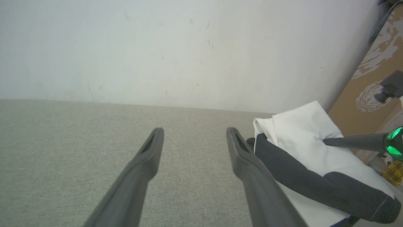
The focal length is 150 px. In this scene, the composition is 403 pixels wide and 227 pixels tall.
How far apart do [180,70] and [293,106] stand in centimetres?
67.8

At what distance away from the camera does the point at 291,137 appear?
0.274 metres

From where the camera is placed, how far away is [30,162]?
8.11 inches

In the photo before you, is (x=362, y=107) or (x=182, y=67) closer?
(x=182, y=67)

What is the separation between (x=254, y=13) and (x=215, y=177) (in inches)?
23.30

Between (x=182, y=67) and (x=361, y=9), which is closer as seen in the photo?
(x=182, y=67)

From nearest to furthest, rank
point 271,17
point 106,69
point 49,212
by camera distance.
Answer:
point 49,212 → point 106,69 → point 271,17

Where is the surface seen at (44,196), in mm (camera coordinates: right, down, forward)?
(-186, 102, 173)

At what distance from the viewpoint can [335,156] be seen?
0.814 ft

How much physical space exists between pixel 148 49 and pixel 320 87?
939mm

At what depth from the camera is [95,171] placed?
216mm

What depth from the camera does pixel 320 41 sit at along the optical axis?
0.716 metres

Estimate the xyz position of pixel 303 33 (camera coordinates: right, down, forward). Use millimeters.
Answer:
(452, -342, 667)

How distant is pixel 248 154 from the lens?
8.1 centimetres

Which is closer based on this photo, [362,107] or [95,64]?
[95,64]

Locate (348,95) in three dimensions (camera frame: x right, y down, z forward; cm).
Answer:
(81.5, -8.3, 82.2)

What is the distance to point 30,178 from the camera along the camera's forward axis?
18.6 centimetres

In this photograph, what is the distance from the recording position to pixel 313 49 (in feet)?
2.382

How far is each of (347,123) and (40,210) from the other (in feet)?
3.939

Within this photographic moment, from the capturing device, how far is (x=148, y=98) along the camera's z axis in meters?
0.606

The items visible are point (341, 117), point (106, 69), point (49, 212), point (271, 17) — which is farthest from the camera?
point (341, 117)

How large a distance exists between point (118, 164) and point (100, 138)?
2.96 inches

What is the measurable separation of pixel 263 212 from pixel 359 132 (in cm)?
108.0
